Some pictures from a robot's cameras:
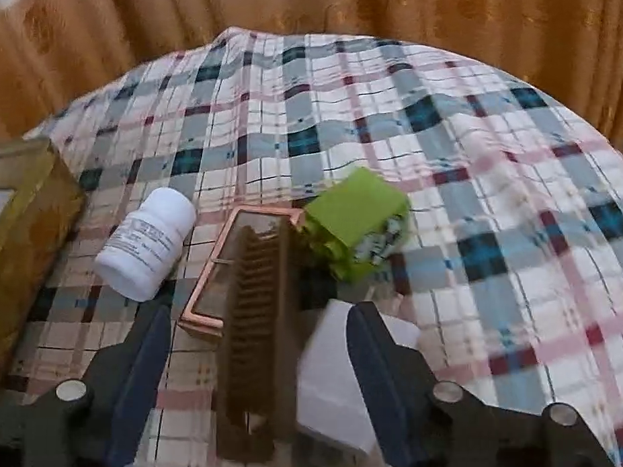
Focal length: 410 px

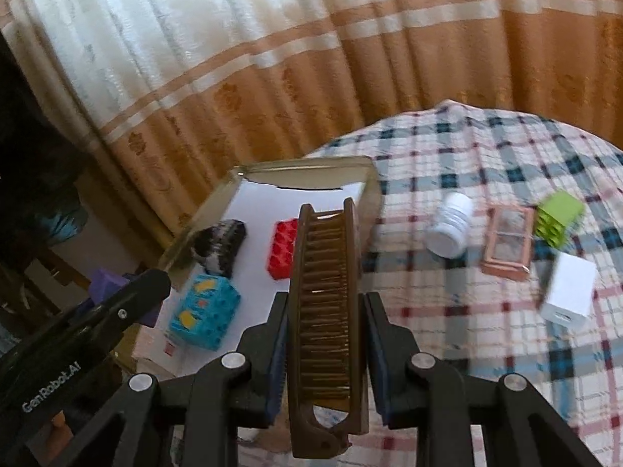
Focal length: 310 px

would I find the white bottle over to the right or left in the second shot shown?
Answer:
right
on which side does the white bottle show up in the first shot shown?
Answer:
left
